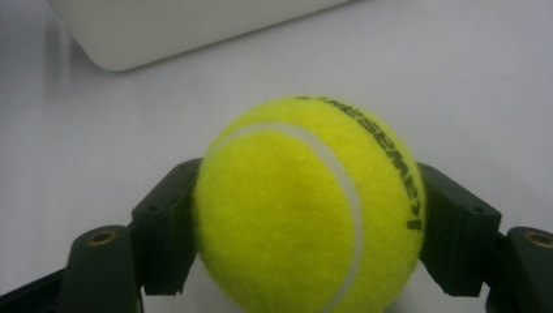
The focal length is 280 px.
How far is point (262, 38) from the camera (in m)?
0.215
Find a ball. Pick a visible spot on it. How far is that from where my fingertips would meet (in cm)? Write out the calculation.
Where the fingertips would meet: pixel (298, 172), depth ≈ 11.2 cm
Ball: pixel (309, 201), depth ≈ 6.1 cm
Ahead = object depth - fingertip depth = 6.1 - 11.2 = -5.1 cm
Right of the fingertips ≈ -0.2 cm
Down from the fingertips ≈ 0.3 cm
Total distance = √(ahead² + right² + down²) = √((-5.1)² + (-0.2)² + 0.3²) = 5.1 cm
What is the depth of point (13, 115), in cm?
17.9
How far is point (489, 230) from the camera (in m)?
0.065
